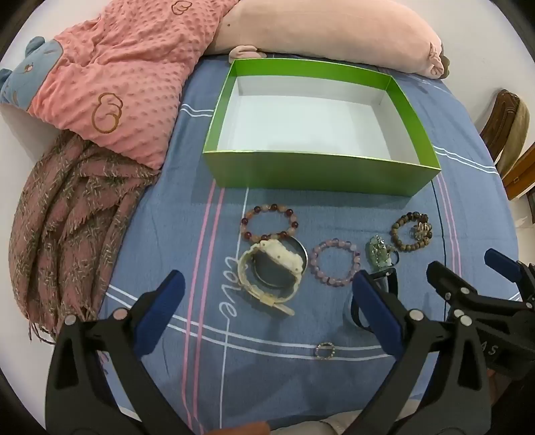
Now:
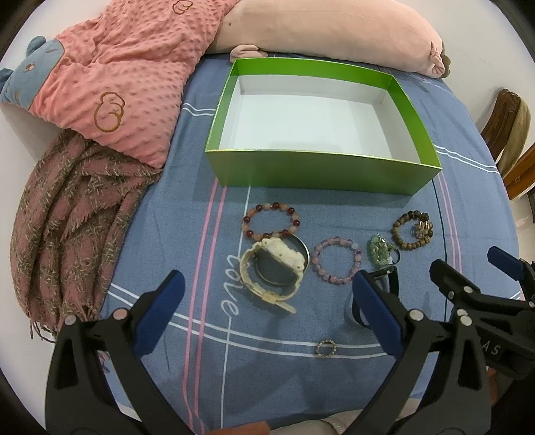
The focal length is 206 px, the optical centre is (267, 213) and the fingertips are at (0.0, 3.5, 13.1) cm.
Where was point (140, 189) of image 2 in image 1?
[138, 190]
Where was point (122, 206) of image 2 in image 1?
[120, 208]
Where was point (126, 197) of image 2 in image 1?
[124, 199]
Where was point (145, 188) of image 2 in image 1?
[143, 189]
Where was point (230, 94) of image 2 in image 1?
[229, 95]
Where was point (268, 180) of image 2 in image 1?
[266, 182]
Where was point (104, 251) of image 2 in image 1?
[102, 252]
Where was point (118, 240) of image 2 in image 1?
[116, 241]
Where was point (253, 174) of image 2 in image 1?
[252, 175]
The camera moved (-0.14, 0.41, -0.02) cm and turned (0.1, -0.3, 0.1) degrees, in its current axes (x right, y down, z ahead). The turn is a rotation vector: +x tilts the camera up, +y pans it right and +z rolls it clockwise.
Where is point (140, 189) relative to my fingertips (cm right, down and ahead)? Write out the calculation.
In image 1: (138, 190)
Lens distortion: too large to triangulate
Depth ≈ 24.4 cm
Right of the camera ≈ -17.5 cm
Down from the camera ≈ -3.3 cm
From the fingertips = (right, down, depth) - fingertips = (-17.5, -3.3, 24.4) - (0.0, 3.5, 13.1) = (-17.5, -6.8, 11.3) cm
Between the fingers? no
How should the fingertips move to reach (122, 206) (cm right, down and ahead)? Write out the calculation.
In image 1: (120, 208)
Lens distortion: too large to triangulate
Depth ≈ 22.5 cm
Right of the camera ≈ -19.4 cm
Down from the camera ≈ -0.9 cm
From the fingertips = (right, down, depth) - fingertips = (-19.4, -0.9, 22.5) - (0.0, 3.5, 13.1) = (-19.4, -4.4, 9.4) cm
Between the fingers? no
